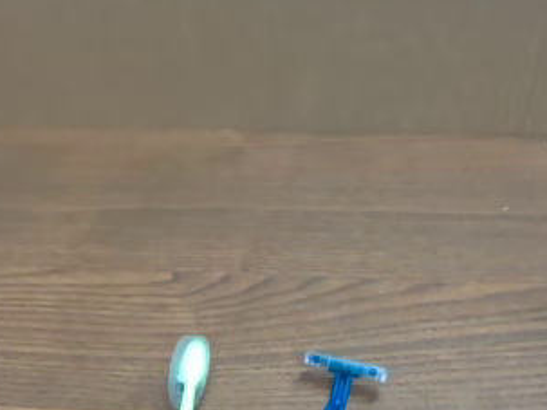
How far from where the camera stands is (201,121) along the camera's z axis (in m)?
0.616

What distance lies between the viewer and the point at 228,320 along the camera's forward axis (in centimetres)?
36.2

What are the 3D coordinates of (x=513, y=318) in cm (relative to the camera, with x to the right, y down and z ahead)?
(15.0, 7.1, 36.6)

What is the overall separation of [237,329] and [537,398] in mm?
171

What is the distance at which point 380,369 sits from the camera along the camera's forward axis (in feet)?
1.003

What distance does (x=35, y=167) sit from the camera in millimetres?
542

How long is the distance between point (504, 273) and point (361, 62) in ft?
0.864

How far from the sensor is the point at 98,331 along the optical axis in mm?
351

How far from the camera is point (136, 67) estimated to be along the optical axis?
1.928 ft

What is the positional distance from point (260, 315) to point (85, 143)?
1.027 feet

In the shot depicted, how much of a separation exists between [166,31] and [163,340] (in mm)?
335

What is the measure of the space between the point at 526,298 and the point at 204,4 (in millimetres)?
380

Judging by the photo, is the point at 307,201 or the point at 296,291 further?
the point at 307,201

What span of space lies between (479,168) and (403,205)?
0.349ft

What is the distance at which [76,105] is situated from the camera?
0.612m

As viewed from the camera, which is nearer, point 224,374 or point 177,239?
point 224,374

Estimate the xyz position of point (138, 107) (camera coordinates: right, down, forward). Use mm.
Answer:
(-141, -101, 610)

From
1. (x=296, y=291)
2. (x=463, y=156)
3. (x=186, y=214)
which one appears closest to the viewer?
(x=296, y=291)

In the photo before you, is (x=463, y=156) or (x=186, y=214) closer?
(x=186, y=214)

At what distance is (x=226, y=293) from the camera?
0.386 meters

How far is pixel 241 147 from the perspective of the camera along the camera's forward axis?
1.905 feet

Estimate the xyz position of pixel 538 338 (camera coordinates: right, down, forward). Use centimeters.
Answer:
(16.0, 8.1, 35.2)

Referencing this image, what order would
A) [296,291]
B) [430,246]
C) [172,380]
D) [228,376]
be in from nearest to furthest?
[172,380] → [228,376] → [296,291] → [430,246]
